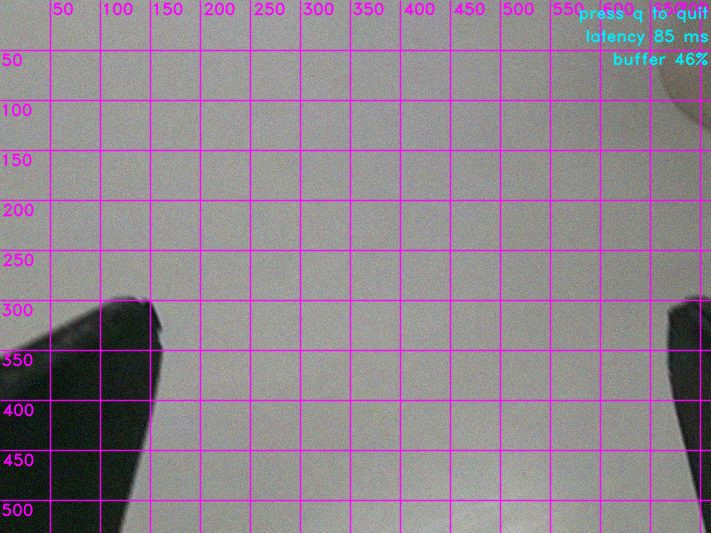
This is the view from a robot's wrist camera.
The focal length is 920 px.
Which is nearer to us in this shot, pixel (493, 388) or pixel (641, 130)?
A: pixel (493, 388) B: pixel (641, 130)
A
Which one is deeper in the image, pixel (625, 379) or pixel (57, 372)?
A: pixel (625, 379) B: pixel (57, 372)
A
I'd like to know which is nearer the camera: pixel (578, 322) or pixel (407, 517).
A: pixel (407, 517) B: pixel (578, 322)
A
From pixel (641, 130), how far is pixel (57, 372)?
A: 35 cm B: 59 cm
B
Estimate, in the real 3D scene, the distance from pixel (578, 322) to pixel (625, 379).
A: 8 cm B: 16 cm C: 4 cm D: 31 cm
C
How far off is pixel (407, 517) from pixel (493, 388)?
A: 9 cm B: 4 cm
A
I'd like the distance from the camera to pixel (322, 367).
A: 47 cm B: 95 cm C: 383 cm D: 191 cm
A
